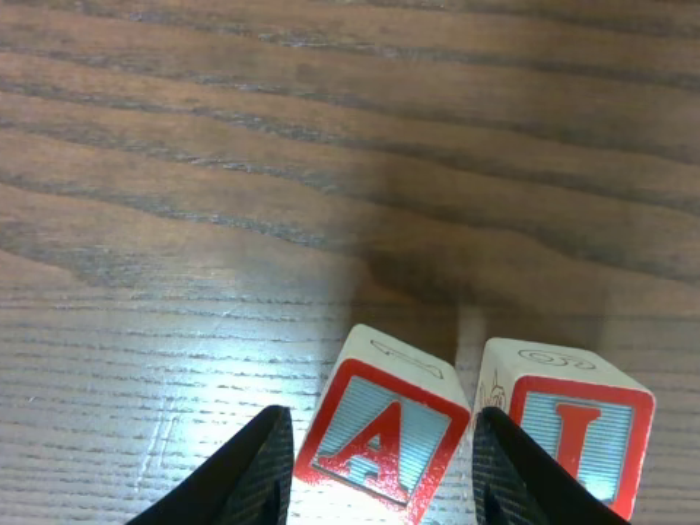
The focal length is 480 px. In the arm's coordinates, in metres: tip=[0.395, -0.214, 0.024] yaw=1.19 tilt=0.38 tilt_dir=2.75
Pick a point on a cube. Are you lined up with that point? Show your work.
Cube: pixel (390, 425)
Spot straight below the gripper: (374, 426)
Error right in the image ≈ 0.003 m
Error up in the image ≈ 0.000 m
Image right, in the arm's axes = (cos(yaw), sin(yaw)) = (cos(1.19), sin(1.19)) = (0.372, 0.928)
Image up, in the arm's axes = (-sin(yaw), cos(yaw)) = (-0.928, 0.372)
Move = error right · image right + error up · image up = 0.003 · (0.372, 0.928) + 0.000 · (-0.928, 0.372) = (0.001, 0.003) m
Target = tip + move = (0.395, -0.214) + (0.001, 0.003) = (0.396, -0.211) m
Length of the move = √(0.001² + 0.003²) = 0.003 m
Lined up (within 0.02 m)? 0.003 < 0.02, so yes
